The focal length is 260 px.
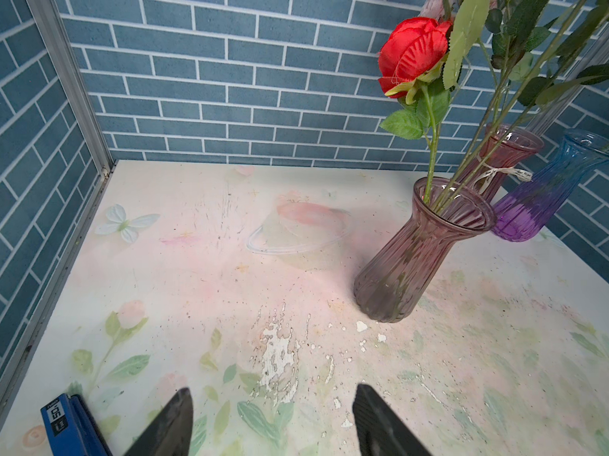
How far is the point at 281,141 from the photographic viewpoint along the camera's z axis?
2.356 feet

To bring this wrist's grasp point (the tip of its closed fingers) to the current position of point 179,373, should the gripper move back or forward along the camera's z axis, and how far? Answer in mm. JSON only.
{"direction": "forward", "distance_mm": 235}

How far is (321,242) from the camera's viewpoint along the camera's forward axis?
21.94 inches

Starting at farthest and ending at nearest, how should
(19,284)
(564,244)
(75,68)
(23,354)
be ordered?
(564,244) → (75,68) → (19,284) → (23,354)

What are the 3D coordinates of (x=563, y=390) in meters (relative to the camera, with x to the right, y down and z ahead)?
(0.410, 0.244, 0.447)

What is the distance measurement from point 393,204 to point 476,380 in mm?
401

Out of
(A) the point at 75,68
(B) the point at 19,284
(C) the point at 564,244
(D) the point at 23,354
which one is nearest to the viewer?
(D) the point at 23,354

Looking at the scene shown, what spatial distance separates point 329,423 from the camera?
32.9 centimetres

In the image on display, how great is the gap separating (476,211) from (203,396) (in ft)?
1.392

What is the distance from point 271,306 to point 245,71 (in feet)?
1.593

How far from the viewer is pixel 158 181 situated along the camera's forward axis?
58.7 cm

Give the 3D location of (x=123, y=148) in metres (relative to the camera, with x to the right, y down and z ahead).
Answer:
(-0.470, -0.192, 0.622)

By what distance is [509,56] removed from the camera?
0.489 m

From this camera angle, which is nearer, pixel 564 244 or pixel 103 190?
pixel 103 190

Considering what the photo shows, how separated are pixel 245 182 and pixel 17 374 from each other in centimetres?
51.6

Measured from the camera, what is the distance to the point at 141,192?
1.799 ft

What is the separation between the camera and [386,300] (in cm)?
42.5

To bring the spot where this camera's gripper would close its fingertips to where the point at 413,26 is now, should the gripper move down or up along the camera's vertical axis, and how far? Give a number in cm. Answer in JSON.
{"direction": "up", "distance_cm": 25.8}

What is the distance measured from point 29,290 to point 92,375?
22.0 centimetres

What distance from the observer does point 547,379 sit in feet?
1.492

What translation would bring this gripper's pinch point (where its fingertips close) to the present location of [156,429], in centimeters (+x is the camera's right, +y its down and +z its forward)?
(-2.9, -0.5, -2.5)

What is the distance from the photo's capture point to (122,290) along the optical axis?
0.384 m

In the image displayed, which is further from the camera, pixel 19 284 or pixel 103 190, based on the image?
pixel 103 190

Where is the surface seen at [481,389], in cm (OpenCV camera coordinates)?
(27.0, 23.3, 41.4)

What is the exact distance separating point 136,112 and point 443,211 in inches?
26.14

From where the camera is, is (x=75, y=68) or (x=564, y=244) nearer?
(x=75, y=68)

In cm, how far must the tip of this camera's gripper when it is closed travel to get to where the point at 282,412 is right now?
29.1
